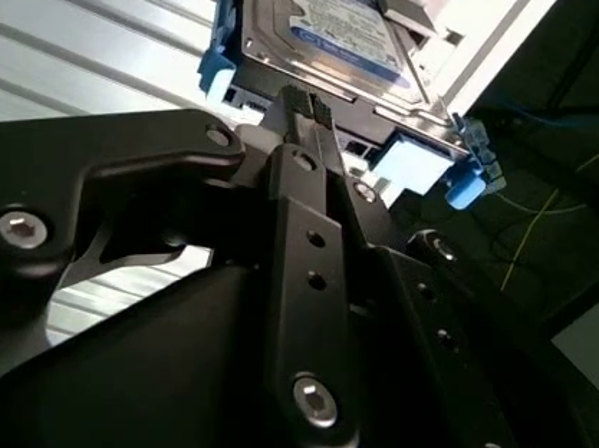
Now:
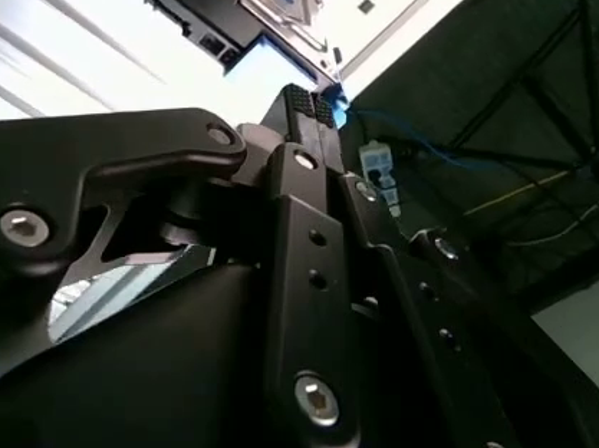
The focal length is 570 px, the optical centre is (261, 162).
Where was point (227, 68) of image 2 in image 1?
[370, 163]
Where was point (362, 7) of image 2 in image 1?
[450, 39]
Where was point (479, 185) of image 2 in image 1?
[584, 140]
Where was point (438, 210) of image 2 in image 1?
[547, 172]
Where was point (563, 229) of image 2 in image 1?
out of view
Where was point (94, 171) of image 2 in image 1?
on the gripper
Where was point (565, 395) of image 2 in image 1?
on the gripper
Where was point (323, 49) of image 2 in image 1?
[450, 124]
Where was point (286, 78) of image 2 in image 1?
[424, 160]
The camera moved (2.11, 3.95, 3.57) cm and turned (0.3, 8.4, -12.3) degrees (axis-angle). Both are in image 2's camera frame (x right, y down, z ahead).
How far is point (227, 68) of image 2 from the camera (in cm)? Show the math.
Same point in image 1: (370, 163)
Lens distortion: small
Without the rotation = (370, 163) rotated by (-0.3, -8.4, 12.3) degrees = (283, 180)
Shift in y = 180 - 68 = 112 px
Pixels from centre = 180 - 162 = 18 px
Depth = (focal length * move down - pixels from centre * move ahead) / shift = (570 * 3.95 - 18 * 3.57) / 112 = (2251.5 - 64.26) / 112 = 2187.24 / 112 = 19.5 cm
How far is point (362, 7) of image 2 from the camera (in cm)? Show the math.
Same point in image 1: (450, 39)
Lens distortion: small
Without the rotation = (450, 39) rotated by (-0.3, -8.4, 12.3) degrees = (382, 79)
Shift in y = 79 - 7 = 72 px
Pixels from centre = 79 - 162 = -83 px
Depth = (focal length * move down - pixels from centre * move ahead) / shift = (570 * 3.95 - (-83) * 3.57) / 72 = (2251.5 - (-296.31)) / 72 = 2547.81 / 72 = 35.4 cm
